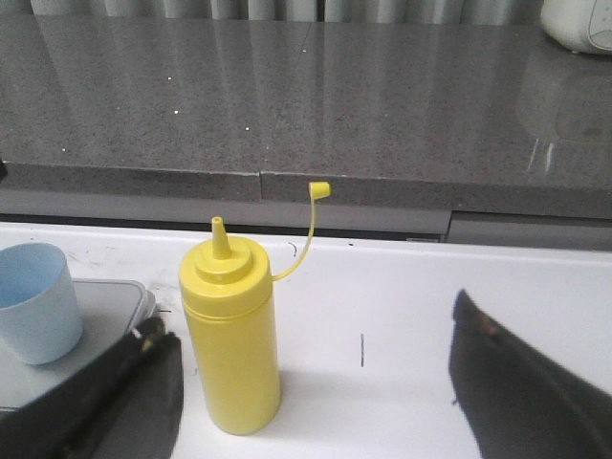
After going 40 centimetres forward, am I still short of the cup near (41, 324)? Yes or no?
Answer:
No
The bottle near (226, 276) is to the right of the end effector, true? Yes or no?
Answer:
No
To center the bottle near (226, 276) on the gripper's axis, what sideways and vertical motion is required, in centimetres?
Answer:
Left: 5.2 centimetres; down: 6.6 centimetres
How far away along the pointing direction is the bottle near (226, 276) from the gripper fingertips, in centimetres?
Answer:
Around 16.3 centimetres
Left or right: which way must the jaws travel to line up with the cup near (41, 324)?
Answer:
Left
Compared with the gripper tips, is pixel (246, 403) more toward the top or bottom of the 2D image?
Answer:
Bottom
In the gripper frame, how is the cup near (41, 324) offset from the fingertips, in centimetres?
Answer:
Left: 20.3 centimetres; down: 13.1 centimetres; forward: 20.9 centimetres
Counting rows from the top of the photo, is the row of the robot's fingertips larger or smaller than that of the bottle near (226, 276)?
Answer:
Larger
